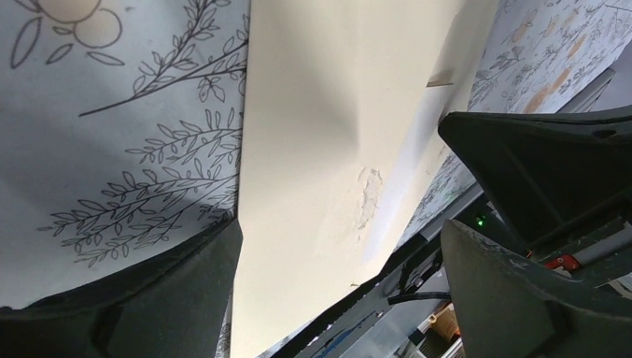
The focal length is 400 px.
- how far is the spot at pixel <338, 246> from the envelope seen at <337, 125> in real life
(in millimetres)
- ~104 mm
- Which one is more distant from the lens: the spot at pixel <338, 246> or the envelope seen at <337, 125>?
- The spot at pixel <338, 246>
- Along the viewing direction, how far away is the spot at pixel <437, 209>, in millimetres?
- ~341 mm
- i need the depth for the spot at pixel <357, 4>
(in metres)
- ~0.12 m
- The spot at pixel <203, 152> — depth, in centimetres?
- ~12 cm
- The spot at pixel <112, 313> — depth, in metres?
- ~0.07 m
